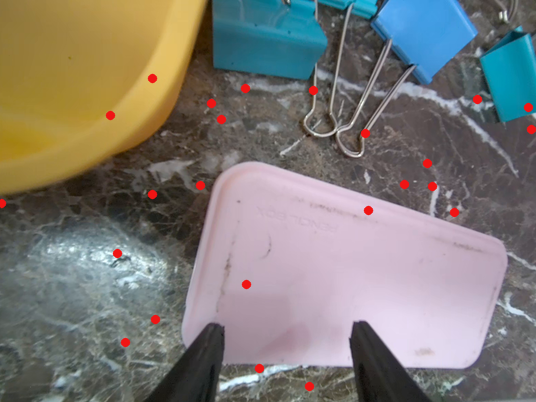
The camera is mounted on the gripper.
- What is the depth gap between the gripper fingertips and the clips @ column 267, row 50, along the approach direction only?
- roughly 0.061m
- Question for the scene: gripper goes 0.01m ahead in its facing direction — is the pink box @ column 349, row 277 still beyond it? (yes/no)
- yes
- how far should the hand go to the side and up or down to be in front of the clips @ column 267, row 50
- left 0.009m, up 0.100m
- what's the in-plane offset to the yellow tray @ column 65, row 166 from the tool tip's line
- left 0.048m, up 0.073m
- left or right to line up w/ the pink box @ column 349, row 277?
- right
